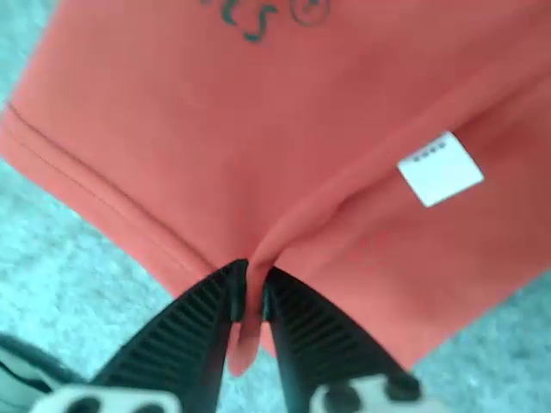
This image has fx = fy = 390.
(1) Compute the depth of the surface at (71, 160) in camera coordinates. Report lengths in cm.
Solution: 13.5
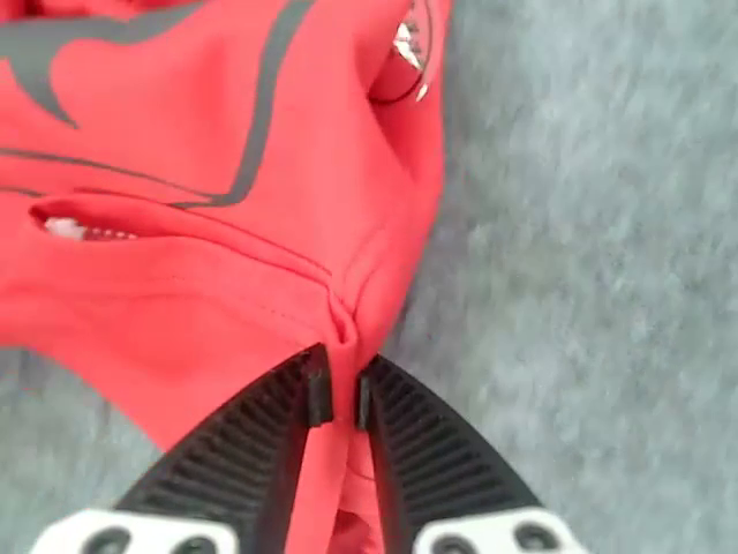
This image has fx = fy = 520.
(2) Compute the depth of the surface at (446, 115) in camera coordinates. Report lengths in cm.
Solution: 15.2
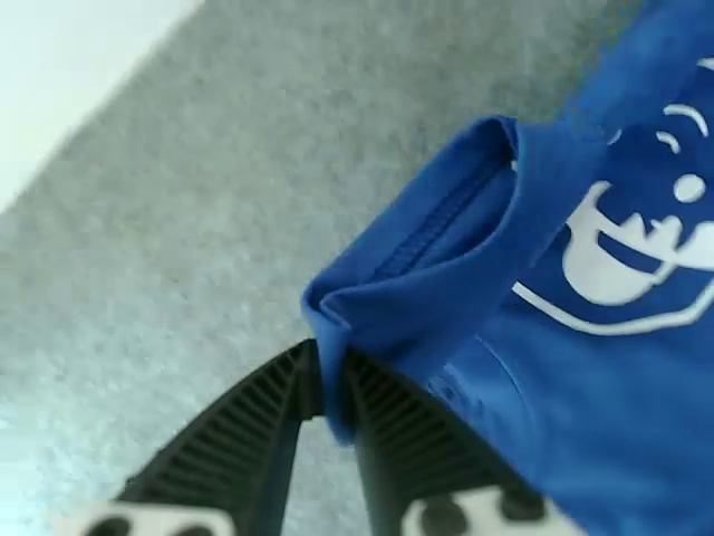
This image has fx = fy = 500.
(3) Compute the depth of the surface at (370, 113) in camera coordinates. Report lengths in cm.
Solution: 27.1
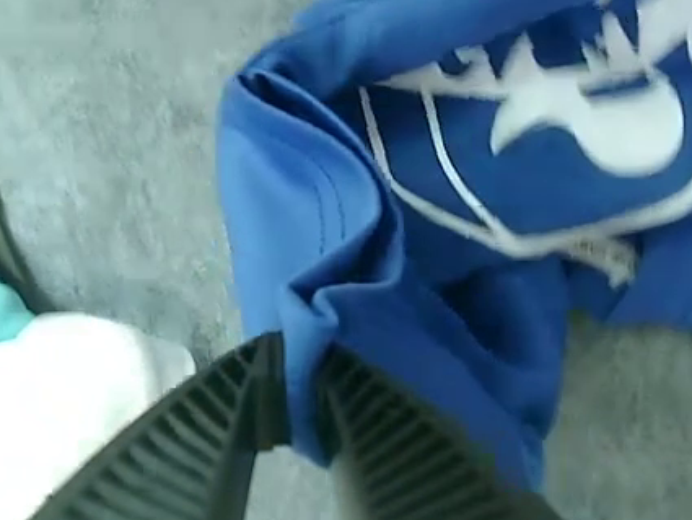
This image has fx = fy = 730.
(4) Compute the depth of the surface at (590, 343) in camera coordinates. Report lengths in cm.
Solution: 26.3
